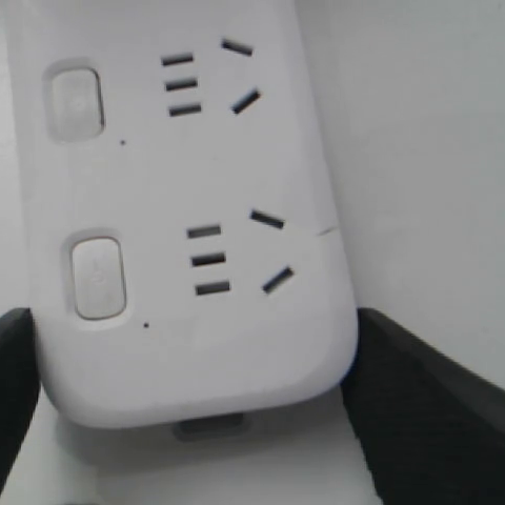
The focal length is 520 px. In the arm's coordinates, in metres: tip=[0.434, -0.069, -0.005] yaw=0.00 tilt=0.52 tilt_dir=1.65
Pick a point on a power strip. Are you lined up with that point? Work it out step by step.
Power strip: at (182, 346)
Spot straight below the gripper: (197, 367)
Gap right in the picture ≈ -0.002 m
Gap up in the picture ≈ 0.006 m
Picture right, in the arm's axes = (cos(yaw), sin(yaw)) = (cos(0.00), sin(0.00)) = (1.000, 0.000)
Picture up, in the arm's axes = (-sin(yaw), cos(yaw)) = (0.000, 1.000)
Move = gap right × picture right + gap up × picture up = -0.002 × (1.000, 0.000) + 0.006 × (0.000, 1.000) = (-0.002, 0.006) m
Goal = tip + move = (0.434, -0.069) + (-0.002, 0.006) = (0.432, -0.063) m
Distance to move = √((-0.002)² + 0.006²) = 0.006 m
Lined up (within 0.02 m)? 0.006 < 0.02, so yes
